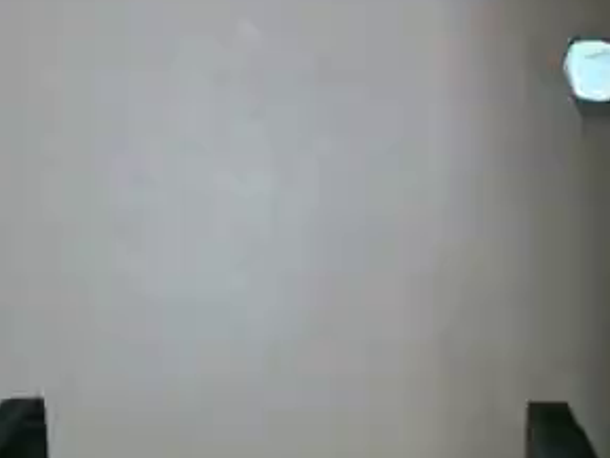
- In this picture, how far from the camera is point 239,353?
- 66.0cm
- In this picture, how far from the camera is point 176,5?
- 58.0cm
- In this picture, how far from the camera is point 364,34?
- 57.4cm
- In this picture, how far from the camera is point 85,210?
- 63.5cm
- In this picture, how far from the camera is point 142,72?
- 59.8cm
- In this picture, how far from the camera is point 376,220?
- 61.6cm
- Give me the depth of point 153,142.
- 61.4cm
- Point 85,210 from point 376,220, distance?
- 22.3cm
